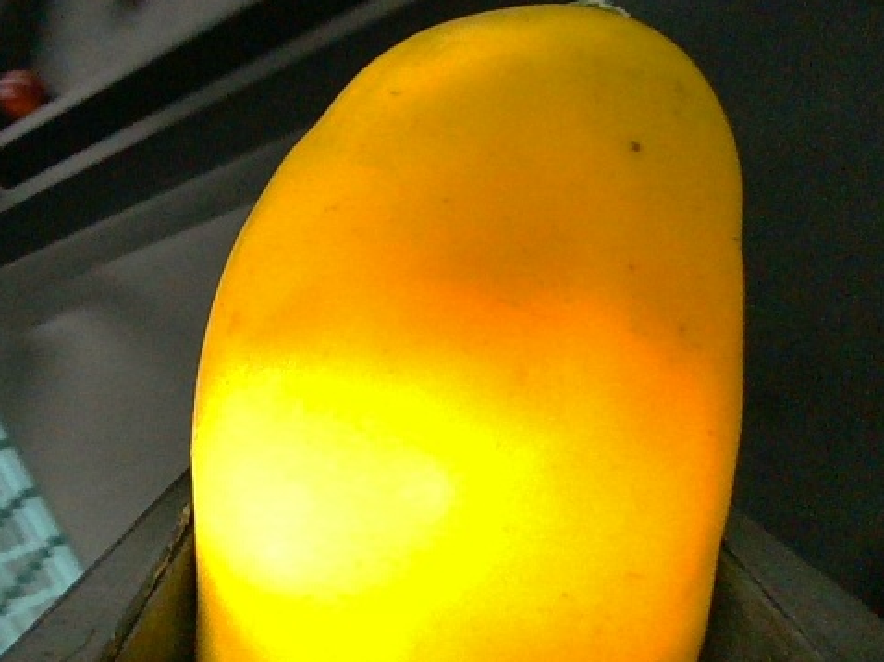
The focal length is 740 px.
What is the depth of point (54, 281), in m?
0.779
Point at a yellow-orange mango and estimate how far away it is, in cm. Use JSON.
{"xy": [472, 396], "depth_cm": 6.6}
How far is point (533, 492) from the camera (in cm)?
6.6
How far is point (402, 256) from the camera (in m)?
0.070
